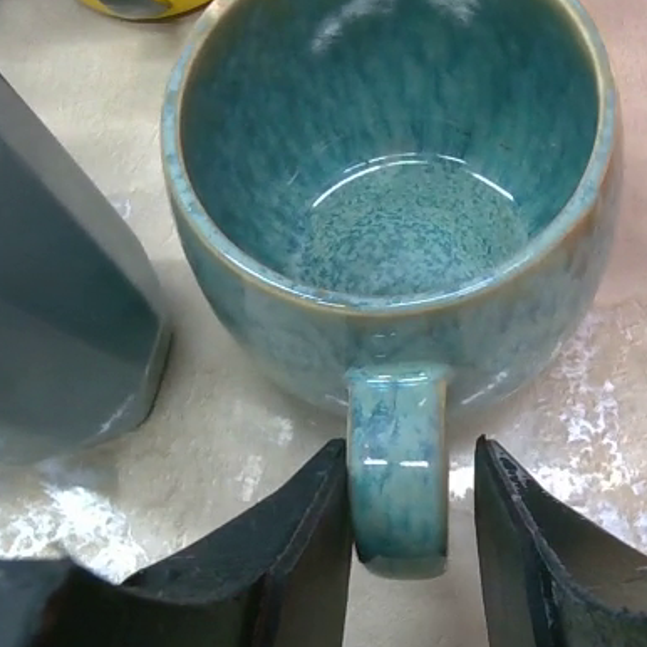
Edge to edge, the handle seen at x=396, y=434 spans 1.8 cm.
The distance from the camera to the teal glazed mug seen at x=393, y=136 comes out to 19.8 cm.
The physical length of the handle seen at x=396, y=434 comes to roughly 4.0 cm.
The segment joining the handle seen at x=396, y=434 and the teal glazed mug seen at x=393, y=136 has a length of 11.0 cm.
